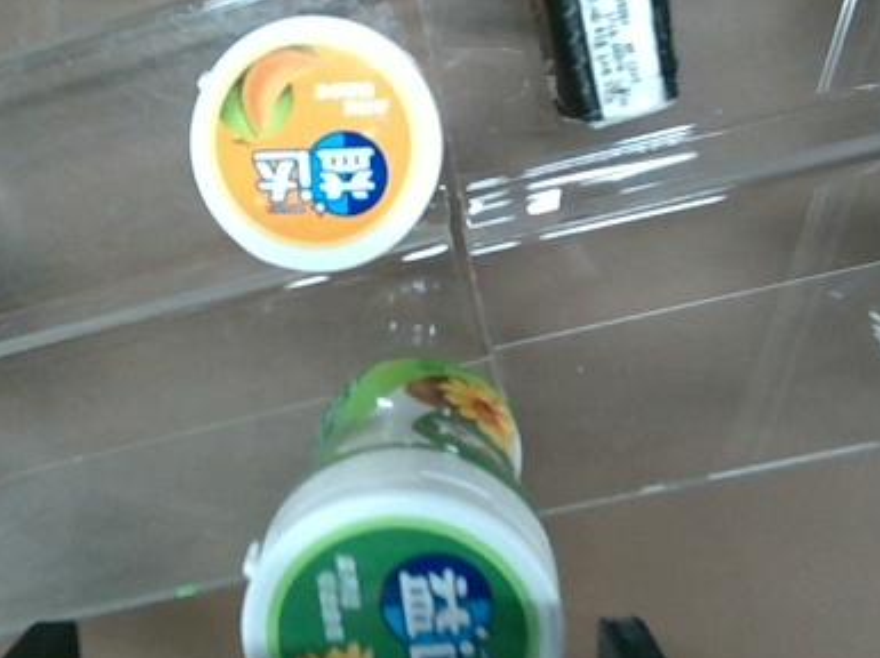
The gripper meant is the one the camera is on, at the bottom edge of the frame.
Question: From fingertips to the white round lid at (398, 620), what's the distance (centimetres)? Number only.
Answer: 1.5

